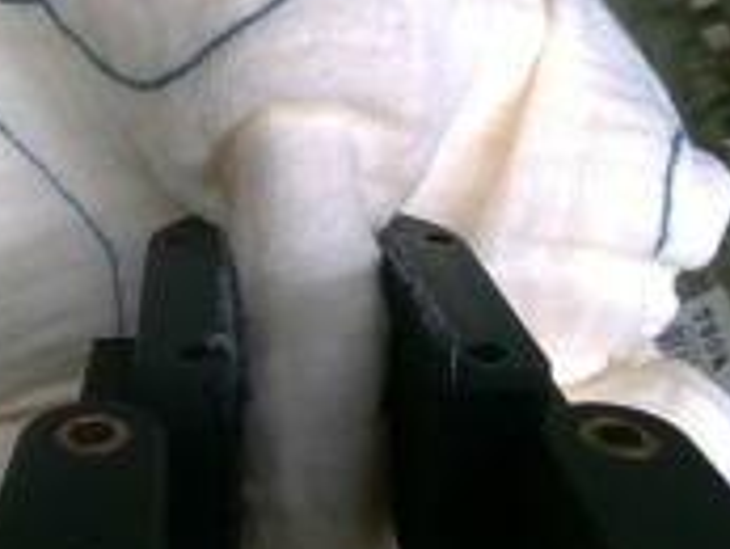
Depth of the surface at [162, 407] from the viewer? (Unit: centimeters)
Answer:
7.5 centimeters
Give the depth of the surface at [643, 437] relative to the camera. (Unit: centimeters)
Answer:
7.6 centimeters
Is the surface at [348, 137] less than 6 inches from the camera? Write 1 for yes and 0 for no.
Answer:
1
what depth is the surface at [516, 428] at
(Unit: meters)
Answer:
0.078 meters
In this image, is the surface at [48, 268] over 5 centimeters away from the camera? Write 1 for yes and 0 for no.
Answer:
1
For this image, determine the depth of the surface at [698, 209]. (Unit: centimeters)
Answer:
12.6 centimeters
